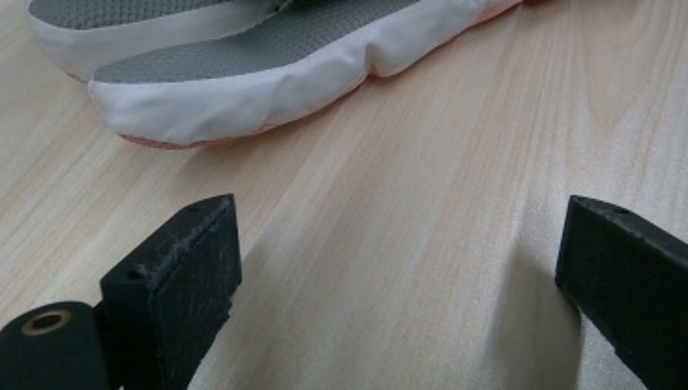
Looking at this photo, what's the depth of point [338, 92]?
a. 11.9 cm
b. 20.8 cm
a
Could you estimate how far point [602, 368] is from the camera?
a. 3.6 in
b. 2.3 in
a
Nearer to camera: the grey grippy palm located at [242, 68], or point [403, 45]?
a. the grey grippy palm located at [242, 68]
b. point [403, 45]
a
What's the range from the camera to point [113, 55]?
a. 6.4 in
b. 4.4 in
b
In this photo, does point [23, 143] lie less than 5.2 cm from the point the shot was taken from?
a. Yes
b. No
b
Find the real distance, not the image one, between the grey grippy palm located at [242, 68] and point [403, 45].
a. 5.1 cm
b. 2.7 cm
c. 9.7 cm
a
